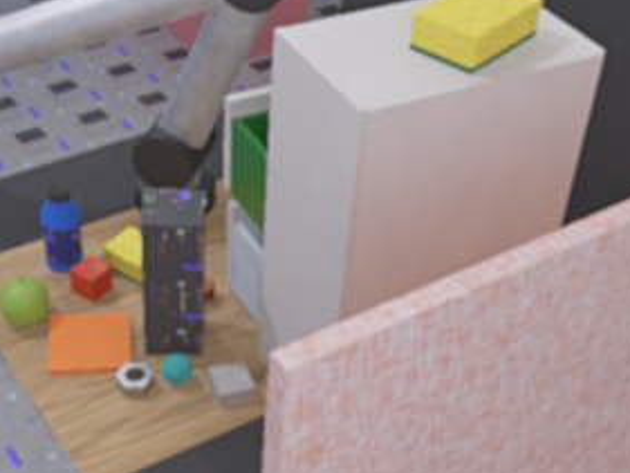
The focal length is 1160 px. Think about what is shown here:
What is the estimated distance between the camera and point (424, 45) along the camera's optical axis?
1.103 metres

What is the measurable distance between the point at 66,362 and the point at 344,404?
0.622 meters

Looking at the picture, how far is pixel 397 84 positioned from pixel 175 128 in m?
0.521

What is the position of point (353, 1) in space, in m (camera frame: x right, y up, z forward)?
(0.059, 0.373, 1.867)

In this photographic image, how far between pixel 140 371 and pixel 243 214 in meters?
0.230

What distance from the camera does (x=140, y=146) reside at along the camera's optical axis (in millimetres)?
1534

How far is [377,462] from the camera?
885 millimetres

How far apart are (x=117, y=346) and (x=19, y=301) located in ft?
0.427

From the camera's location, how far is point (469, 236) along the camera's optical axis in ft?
3.909

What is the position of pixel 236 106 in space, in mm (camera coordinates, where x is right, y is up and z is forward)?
(-90, 149, 1330)

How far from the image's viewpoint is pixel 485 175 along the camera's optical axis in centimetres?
115.0

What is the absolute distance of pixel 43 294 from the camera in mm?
1388

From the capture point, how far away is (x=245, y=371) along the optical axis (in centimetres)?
134.2

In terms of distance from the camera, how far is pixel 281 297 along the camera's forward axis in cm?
128.8

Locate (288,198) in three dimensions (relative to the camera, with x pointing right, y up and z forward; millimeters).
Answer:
(-28, 39, 1206)

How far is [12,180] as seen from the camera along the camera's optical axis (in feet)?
5.423

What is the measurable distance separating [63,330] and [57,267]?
0.122 meters
